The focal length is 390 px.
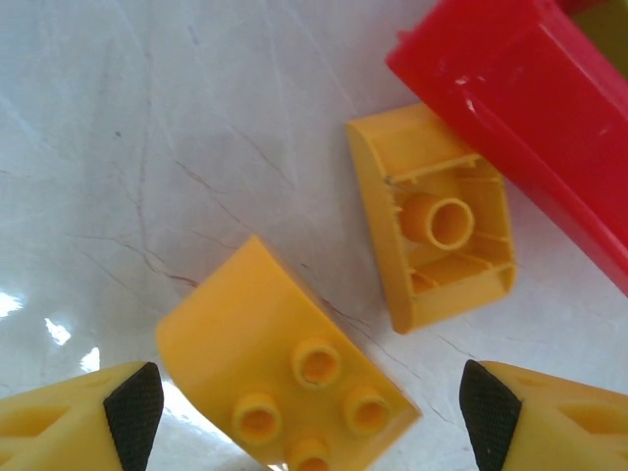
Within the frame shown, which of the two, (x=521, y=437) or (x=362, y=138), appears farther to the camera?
(x=362, y=138)

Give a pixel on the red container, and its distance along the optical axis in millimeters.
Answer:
[530,118], 80 millimeters

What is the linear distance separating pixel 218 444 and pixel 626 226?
0.125m

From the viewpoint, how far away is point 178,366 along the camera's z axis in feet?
0.274

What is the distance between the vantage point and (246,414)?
0.082 meters

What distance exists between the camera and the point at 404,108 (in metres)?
0.103

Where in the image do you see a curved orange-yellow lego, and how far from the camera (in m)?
(285, 368), 0.083 m

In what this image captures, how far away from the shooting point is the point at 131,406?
0.079 m

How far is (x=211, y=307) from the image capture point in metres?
0.089

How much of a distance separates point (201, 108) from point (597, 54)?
3.45 inches

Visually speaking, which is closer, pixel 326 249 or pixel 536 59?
pixel 536 59

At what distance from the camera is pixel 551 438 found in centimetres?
6.0

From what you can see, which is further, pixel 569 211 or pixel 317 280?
pixel 317 280

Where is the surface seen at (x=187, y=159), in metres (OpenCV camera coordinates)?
(-0.032, -0.021, 0.103)

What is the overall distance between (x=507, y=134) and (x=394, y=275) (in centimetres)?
4.3

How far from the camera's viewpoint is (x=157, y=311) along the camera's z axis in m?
0.107

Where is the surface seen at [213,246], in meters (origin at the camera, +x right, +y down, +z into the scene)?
(-0.026, 0.003, 0.107)

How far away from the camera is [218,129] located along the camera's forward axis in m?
0.103

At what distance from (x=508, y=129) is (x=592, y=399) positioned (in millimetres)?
55
